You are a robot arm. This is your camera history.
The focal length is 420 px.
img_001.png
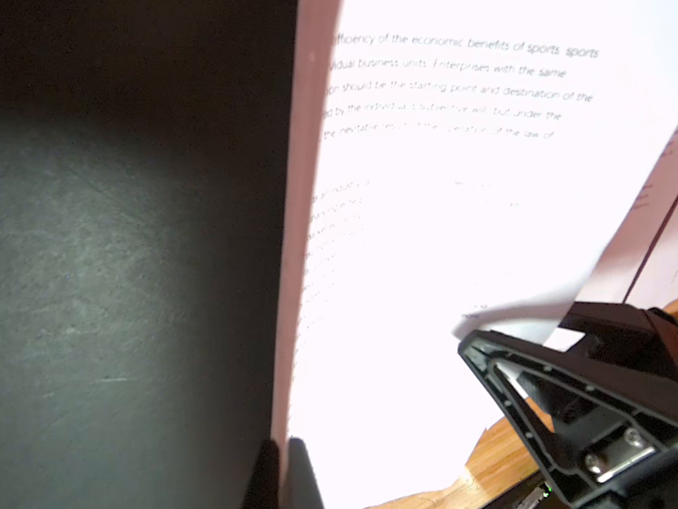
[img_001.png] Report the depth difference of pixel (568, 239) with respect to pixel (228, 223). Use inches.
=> Looks like 2.7 inches.
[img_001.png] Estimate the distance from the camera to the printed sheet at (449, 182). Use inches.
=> It's 6.3 inches away.
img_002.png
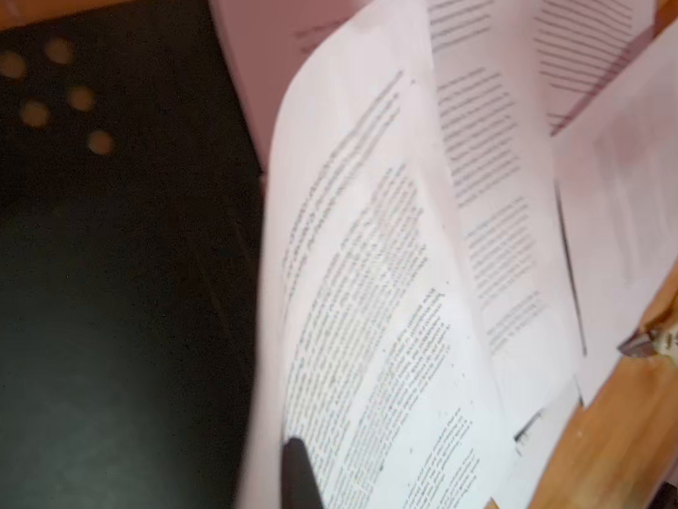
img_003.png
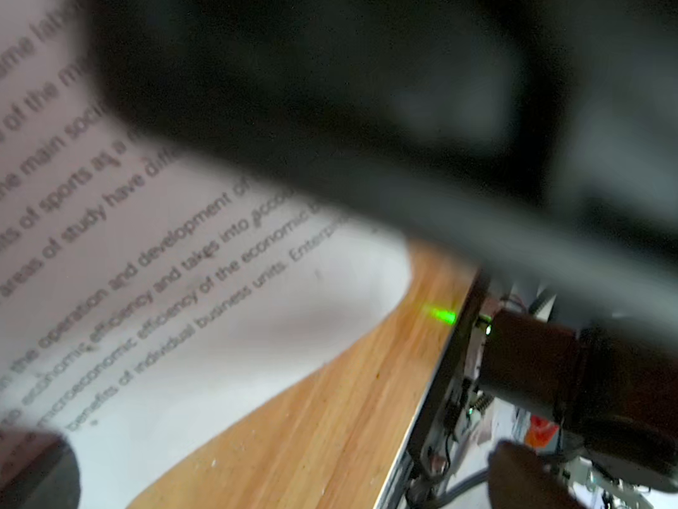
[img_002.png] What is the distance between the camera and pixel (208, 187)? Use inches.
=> 6.3 inches or so.
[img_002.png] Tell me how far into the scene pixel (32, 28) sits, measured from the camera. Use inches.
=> Looks like 4.6 inches.
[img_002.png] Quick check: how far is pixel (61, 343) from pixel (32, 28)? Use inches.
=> Just about 3.8 inches.
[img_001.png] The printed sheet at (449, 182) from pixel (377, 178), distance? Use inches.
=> 1.2 inches or so.
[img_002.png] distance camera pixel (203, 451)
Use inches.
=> Estimated at 6.8 inches.
